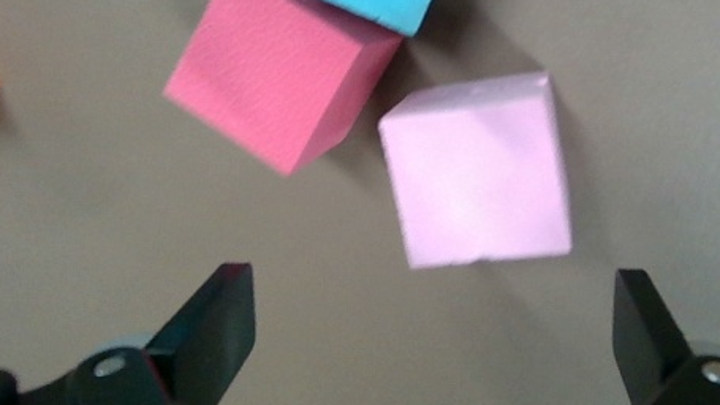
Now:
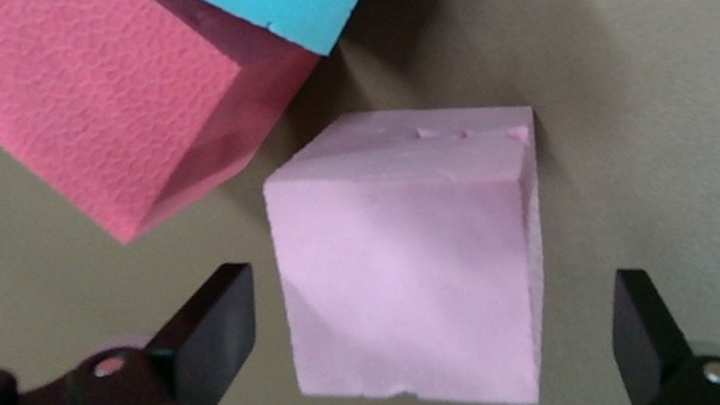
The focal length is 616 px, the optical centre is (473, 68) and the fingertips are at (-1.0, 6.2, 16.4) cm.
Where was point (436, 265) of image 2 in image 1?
[496, 162]
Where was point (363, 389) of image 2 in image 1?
[454, 256]
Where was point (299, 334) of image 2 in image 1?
[410, 222]
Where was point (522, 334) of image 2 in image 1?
[556, 203]
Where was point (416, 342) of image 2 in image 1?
[488, 217]
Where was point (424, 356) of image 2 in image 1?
[494, 226]
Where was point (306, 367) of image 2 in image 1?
[414, 246]
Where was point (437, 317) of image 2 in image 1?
[500, 197]
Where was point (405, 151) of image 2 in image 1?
[466, 97]
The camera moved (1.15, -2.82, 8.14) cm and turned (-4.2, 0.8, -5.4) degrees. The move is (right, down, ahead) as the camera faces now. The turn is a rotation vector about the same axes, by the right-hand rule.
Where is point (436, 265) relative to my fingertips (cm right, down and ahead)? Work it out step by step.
Match in image 1: (496, 162)
Lens distortion: small
With the camera's turn undone = (496, 162) rotated by (4.2, -0.8, 5.4) degrees = (480, 118)
Disparity in y = 118 - 265 = -147 px
Pixels from centre = 118 - 68 = 50 px
Depth = (focal length * move down - pixels from centre * move ahead) / disparity = (616 * (-2.82) - 50 * 8.14) / (-147) = (-1737.12 - 407) / (-147) = -2144.12 / (-147) = 14.6 cm
Right of the camera = (x - centre x) * depth / focal length = (436 - 473) * 14.6 / 616 = -0.9 cm
Down from the camera = (y - centre y) * depth / focal length = (265 - 68) * 14.6 / 616 = 4.7 cm
Offset = (right, down, depth) - fingertips = (-0.9, 4.7, 14.6) - (-1.0, 6.2, 16.4) = (0.1, -1.5, -1.8) cm
Between the fingers? maybe
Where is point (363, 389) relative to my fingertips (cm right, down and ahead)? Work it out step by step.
Match in image 1: (454, 256)
Lens distortion: small
With the camera's turn undone = (454, 256) rotated by (4.2, -0.8, 5.4) degrees = (431, 205)
Disparity in y = 205 - 389 = -184 px
Pixels from centre = 205 - 68 = 137 px
Depth = (focal length * move down - pixels from centre * move ahead) / disparity = (616 * (-2.82) - 137 * 8.14) / (-184) = (-1737.12 - 1115.18) / (-184) = -2852.3 / (-184) = 15.5 cm
Right of the camera = (x - centre x) * depth / focal length = (363 - 473) * 15.5 / 616 = -2.8 cm
Down from the camera = (y - centre y) * depth / focal length = (389 - 68) * 15.5 / 616 = 8.1 cm
Offset = (right, down, depth) - fingertips = (-2.8, 8.1, 15.5) - (-1.0, 6.2, 16.4) = (-1.8, 1.9, -0.9) cm
Between the fingers? no
